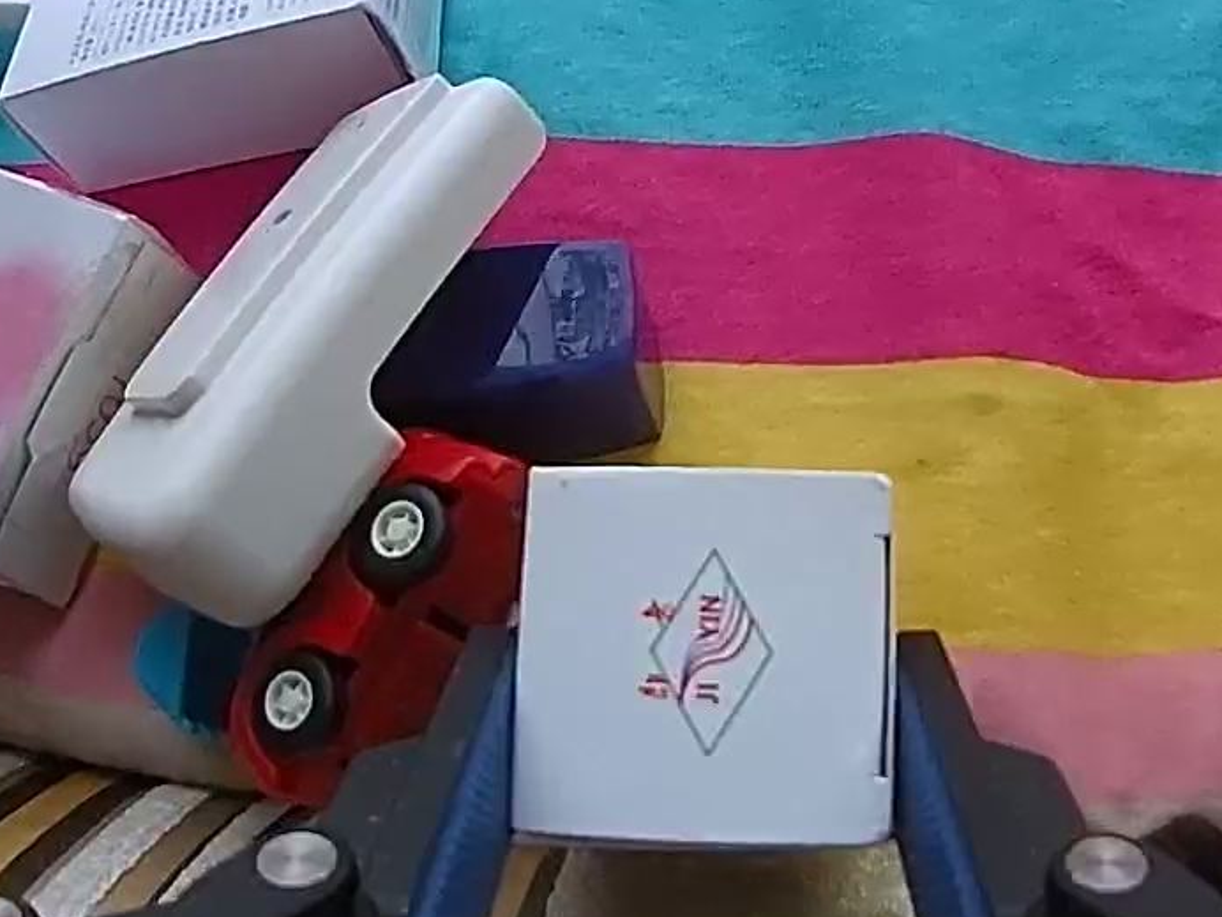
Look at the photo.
[request] Suppose a camera move to centre the red toy car is too large. Which side of centre will the red toy car end up on, right or left? Format: JSON
[reply] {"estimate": "right"}
[request] Cutting the print down the middle and keeping only the right piece, would you still have most of the red toy car? Format: JSON
[reply] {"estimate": "no"}
